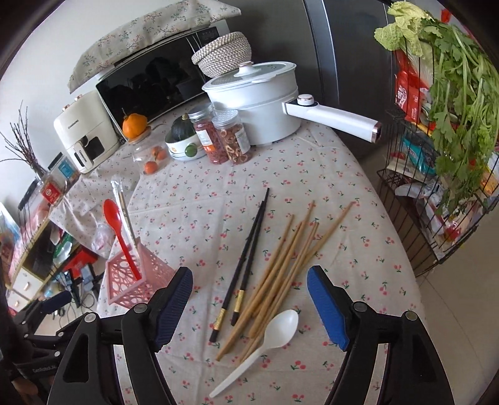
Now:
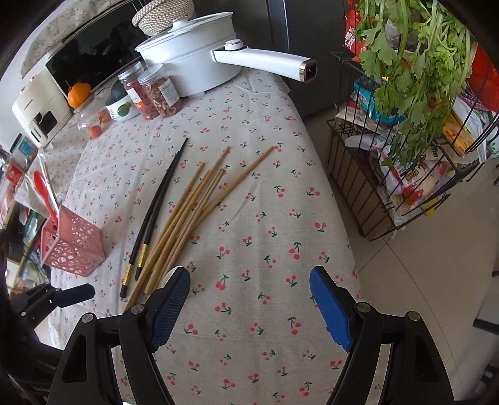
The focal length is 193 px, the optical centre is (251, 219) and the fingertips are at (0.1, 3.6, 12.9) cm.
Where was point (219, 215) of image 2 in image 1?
[317, 263]
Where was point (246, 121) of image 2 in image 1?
[322, 176]
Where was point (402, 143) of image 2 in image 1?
[450, 196]
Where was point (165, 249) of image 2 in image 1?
[270, 295]
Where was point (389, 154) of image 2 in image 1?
[438, 204]
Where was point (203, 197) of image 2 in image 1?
[303, 247]
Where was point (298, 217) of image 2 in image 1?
[383, 262]
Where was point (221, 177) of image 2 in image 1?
[316, 229]
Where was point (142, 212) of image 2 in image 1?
[231, 258]
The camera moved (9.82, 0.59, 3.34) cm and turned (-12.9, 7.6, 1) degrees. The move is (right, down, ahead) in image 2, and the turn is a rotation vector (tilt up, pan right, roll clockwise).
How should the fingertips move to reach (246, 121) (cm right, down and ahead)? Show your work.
Same point in image 1: (322, 176)
Lens distortion: too large to triangulate
Depth ~ 30.1 cm
Right of the camera ~ -0.9 cm
Down from the camera ~ -16.9 cm
From the fingertips = (right, down, depth) - fingertips = (-0.9, -16.9, 30.1) - (0.1, 3.6, 12.9) = (-1.0, -20.5, 17.2) cm
Between the fingers? no
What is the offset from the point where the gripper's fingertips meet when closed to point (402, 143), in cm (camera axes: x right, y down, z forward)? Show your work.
Same point in image 1: (450, 196)
Lens distortion: too large to triangulate
Depth ~ 15.8 cm
Right of the camera ~ 17.4 cm
Down from the camera ~ -8.8 cm
From the fingertips = (right, down, depth) - fingertips = (17.4, -8.8, 15.8) - (0.1, 3.6, 12.9) = (17.3, -12.4, 2.9) cm
Between the fingers? no
